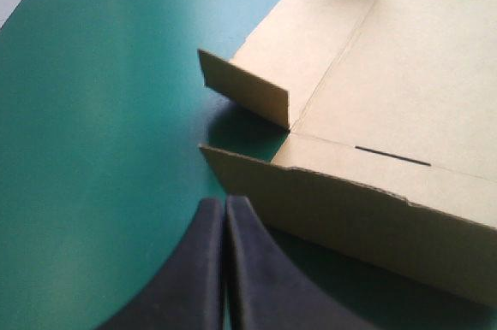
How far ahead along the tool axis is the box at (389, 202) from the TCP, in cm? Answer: ~9.4 centimetres
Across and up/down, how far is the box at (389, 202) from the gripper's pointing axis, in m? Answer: right: 0.089 metres, down: 0.050 metres
